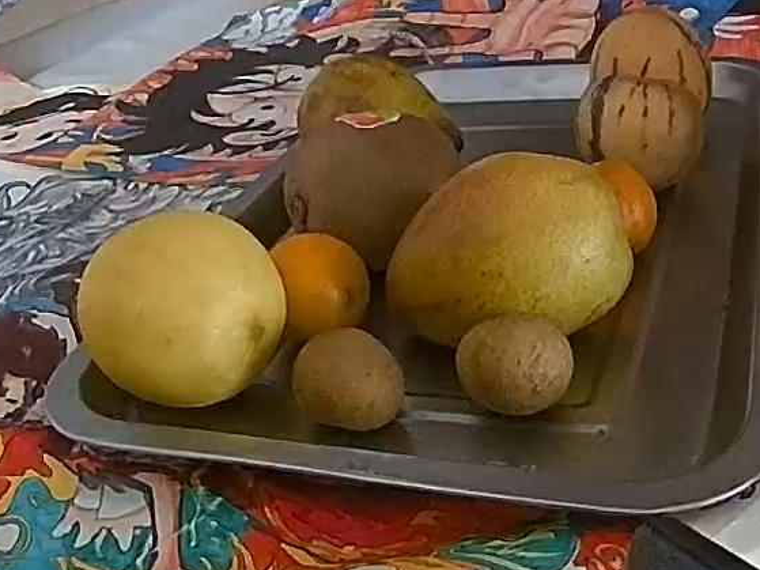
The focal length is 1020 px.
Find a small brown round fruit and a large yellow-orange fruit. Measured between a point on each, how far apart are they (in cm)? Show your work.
Small brown round fruit: at (517, 361), depth ~ 24.9 cm
Large yellow-orange fruit: at (185, 298), depth ~ 26.9 cm
Difference in the image plane ~ 8.6 cm
Depth difference = 26.9 - 24.9 = 2.0 cm
Distance = sqrt(difference in the image plane**2 + depth difference**2) = sqrt(8.6**2 + 2.0**2) = 8.8 cm
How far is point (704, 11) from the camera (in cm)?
48.6
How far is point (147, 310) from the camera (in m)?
0.271
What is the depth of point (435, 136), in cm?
34.4
